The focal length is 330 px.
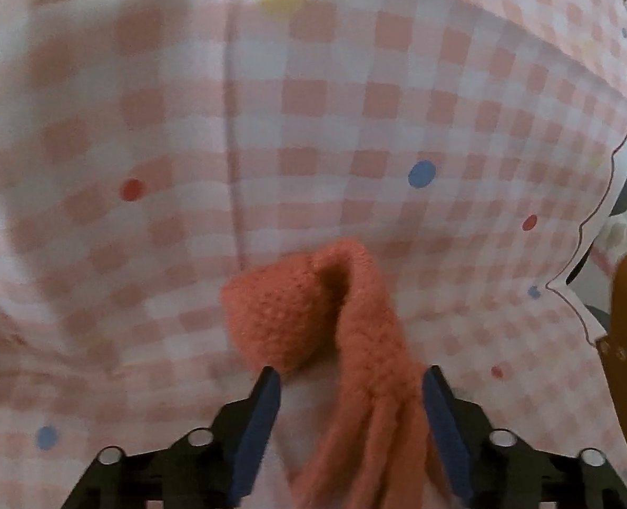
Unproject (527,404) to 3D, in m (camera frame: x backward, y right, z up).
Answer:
(-0.155, 0.133, -0.092)

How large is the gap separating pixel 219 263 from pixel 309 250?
0.147ft

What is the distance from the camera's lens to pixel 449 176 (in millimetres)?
151

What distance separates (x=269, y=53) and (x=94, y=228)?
0.094 metres

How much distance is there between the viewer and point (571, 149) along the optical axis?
156mm

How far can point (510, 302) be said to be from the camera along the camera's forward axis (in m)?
0.228

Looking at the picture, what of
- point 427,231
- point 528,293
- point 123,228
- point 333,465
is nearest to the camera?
point 333,465

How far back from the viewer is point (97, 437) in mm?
113

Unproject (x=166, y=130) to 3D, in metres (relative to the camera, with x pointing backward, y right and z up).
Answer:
(-0.104, -0.054, 0.046)

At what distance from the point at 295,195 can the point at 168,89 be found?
2.75 inches

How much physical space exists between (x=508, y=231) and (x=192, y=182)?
19.5 centimetres

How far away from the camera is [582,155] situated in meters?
0.159

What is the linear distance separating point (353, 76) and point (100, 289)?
5.56 inches

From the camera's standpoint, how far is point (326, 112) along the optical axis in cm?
11.6

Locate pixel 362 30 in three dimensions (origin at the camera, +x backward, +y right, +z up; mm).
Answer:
(-97, 15, 82)

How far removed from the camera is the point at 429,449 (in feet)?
0.384

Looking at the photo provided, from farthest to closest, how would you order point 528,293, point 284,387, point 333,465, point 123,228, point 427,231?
point 528,293 → point 427,231 → point 284,387 → point 123,228 → point 333,465

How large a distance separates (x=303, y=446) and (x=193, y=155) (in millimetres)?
128

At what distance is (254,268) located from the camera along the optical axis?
0.482 ft

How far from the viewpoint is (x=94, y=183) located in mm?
101

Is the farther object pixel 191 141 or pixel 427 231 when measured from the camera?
pixel 427 231

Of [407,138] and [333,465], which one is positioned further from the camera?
[407,138]

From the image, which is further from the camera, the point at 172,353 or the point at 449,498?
the point at 172,353
